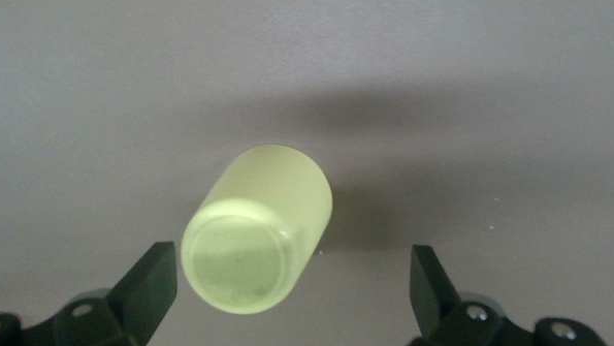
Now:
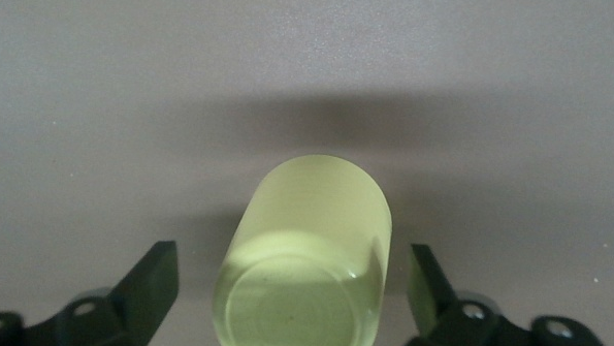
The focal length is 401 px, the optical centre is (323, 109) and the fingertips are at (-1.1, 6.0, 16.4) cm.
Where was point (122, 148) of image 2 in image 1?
[114, 148]
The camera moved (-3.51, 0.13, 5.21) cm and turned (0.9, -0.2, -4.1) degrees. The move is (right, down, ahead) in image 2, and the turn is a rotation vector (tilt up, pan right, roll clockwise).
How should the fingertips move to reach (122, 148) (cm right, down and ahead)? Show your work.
Same point in image 1: (114, 148)
Lens distortion: small
With the camera's turn undone = (114, 148) rotated by (-0.9, 0.2, 4.1) degrees = (113, 139)
Shift in x = 113 - 122 = -9 px, too small to triangulate
Depth by eye ≈ 21.6 cm
Right of the camera = (x - centre x) · depth / focal length = (122 - 323) · 21.6 / 401 = -10.8 cm
Down from the camera = (y - centre y) · depth / focal length = (148 - 109) · 21.6 / 401 = 2.1 cm
Offset = (right, down, depth) - fingertips = (-10.8, 2.1, 21.6) - (-1.1, 6.0, 16.4) = (-9.7, -3.9, 5.2) cm
Between the fingers? no
